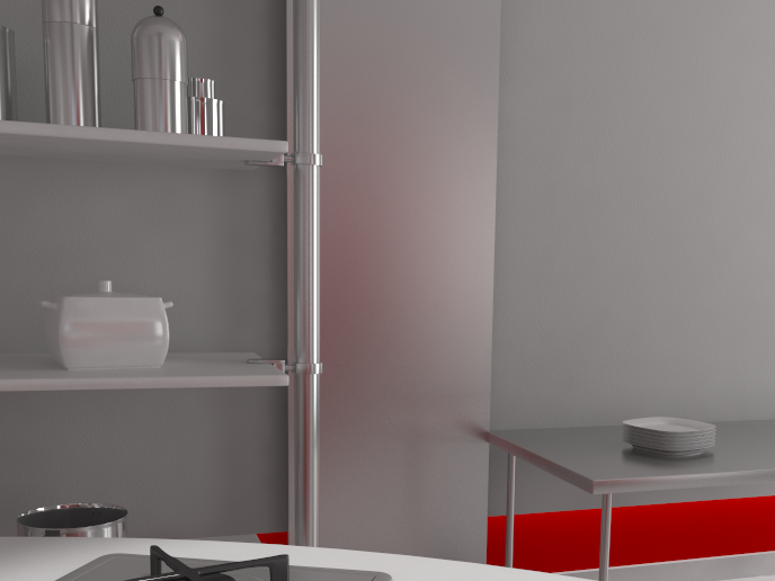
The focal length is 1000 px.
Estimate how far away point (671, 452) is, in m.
2.793
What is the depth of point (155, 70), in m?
2.095
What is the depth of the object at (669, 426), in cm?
279.5
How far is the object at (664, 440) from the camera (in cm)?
280.0
